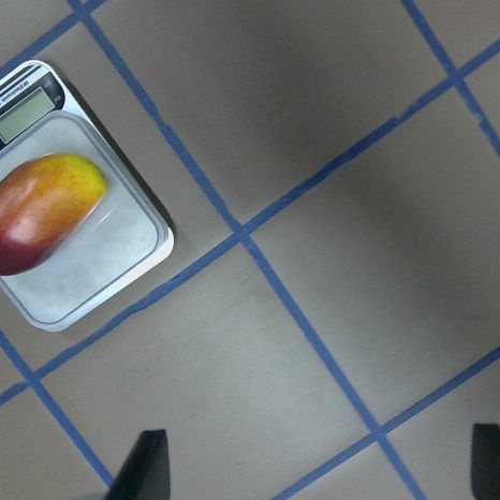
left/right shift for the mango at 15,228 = 208 mm left.
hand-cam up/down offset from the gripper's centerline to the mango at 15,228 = 57 mm up.
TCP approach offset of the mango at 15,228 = 213 mm.
